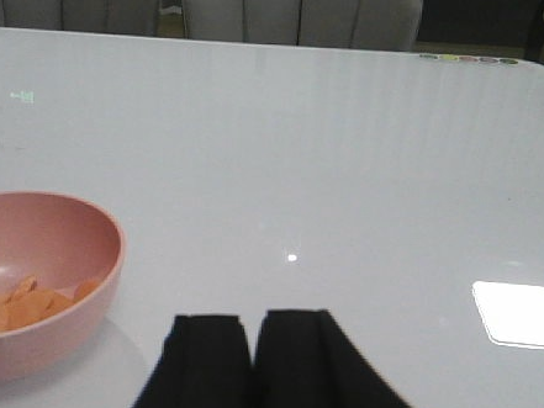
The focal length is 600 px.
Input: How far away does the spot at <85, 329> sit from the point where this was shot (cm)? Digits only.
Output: 30.8
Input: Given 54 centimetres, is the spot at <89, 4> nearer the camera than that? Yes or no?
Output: no
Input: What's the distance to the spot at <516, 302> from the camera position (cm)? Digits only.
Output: 40.9
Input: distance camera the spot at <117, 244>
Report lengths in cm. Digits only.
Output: 34.7
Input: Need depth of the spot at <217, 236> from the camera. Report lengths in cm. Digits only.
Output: 45.4
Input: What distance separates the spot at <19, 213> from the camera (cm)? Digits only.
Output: 38.3
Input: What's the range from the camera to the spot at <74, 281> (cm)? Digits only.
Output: 37.4
